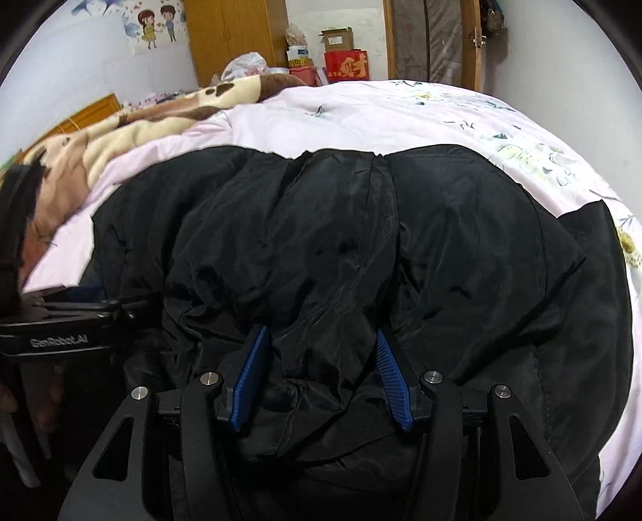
Guess how far the brown patterned blanket at (133,128) is from the lens. 20.4 inches
Quick one: the point at (447,316) nearer the lens than the point at (294,205)? True or false? true
Compare the depth of the point at (463,122) and the point at (173,132); which is closer to the camera? the point at (463,122)
distance camera the point at (212,299) 4.8 inches
Tell me if the point at (438,345) is beyond 6 inches from the camera. True or false? false
how far away is the point at (175,91) from the camera in this shot 57.5 inches
What's the spatial distance between the point at (438,345) and the brown patterned blanket at (133,128)? 35.5 inches
